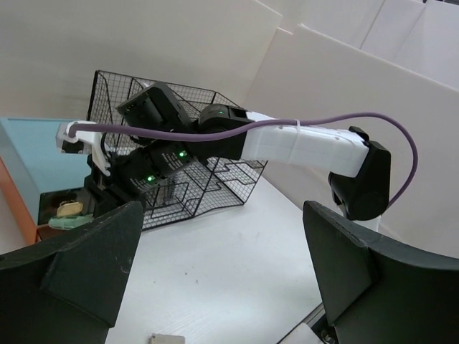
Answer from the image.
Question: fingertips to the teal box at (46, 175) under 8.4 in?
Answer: No

